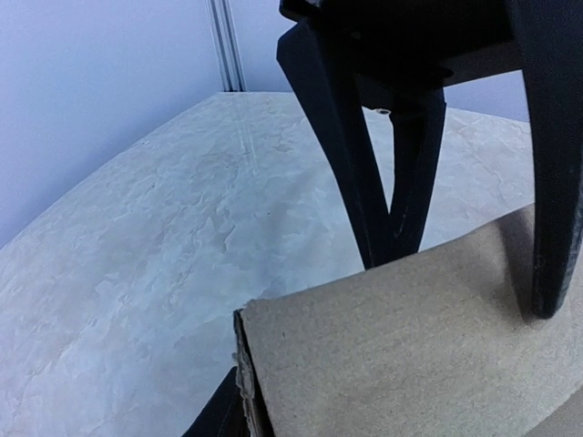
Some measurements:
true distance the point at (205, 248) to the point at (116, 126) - 0.302 meters
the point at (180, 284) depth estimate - 0.203 meters
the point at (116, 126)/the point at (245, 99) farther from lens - the point at (245, 99)
